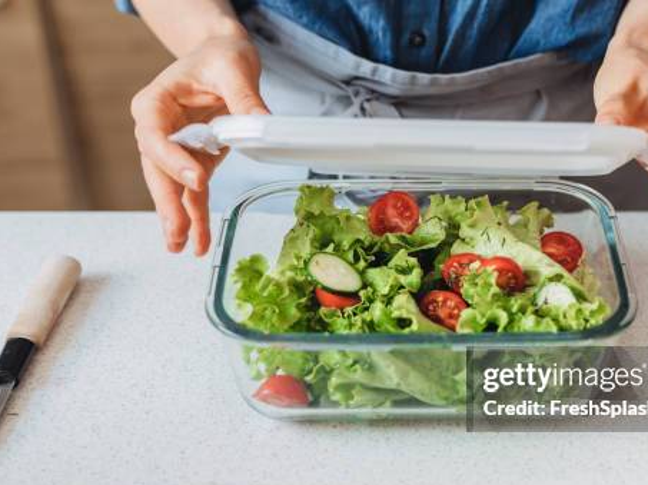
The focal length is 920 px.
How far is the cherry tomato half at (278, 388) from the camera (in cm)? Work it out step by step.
Edge pixels: (253, 395), (310, 398)
Actual size ≈ 4.6 cm
Apparent size = √((310 - 253)² + (398 - 395)²) = 57 px
Distance = focal length · actual size / apparent size = 920 · 4.6 / 57 = 74.2 cm
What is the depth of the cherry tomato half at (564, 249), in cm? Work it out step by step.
Edge pixels: (541, 237), (579, 265)
Actual size ≈ 4.1 cm
Apparent size = √((579 - 541)² + (265 - 237)²) = 47 px
Distance = focal length · actual size / apparent size = 920 · 4.1 / 47 = 80.3 cm
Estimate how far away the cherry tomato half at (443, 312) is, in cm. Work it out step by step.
Edge pixels: (421, 297), (461, 315)
Actual size ≈ 3.5 cm
Apparent size = √((461 - 421)² + (315 - 297)²) = 44 px
Distance = focal length · actual size / apparent size = 920 · 3.5 / 44 = 73.2 cm
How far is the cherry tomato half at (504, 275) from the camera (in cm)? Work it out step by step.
Edge pixels: (492, 256), (520, 291)
Actual size ≈ 3.6 cm
Apparent size = √((520 - 492)² + (291 - 256)²) = 45 px
Distance = focal length · actual size / apparent size = 920 · 3.6 / 45 = 73.6 cm
